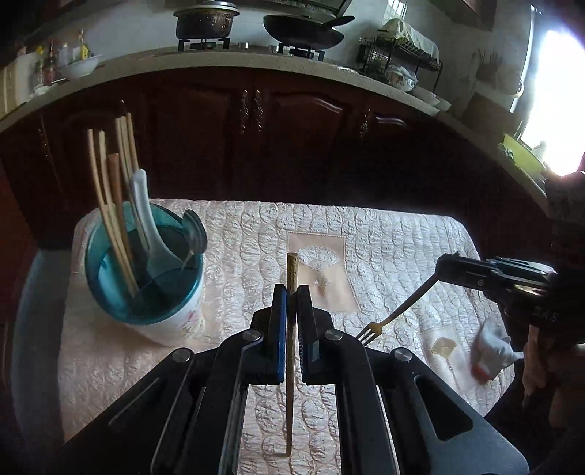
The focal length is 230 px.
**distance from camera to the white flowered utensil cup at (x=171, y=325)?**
6.8 in

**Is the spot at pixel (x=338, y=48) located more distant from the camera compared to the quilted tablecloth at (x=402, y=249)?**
yes

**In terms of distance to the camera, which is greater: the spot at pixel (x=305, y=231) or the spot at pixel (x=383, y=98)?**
the spot at pixel (x=383, y=98)

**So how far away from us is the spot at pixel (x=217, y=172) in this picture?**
29.9 in

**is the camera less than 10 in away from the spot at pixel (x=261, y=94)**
no

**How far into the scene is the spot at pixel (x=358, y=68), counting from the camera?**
39.8 in

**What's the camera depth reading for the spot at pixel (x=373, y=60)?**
36.3 in

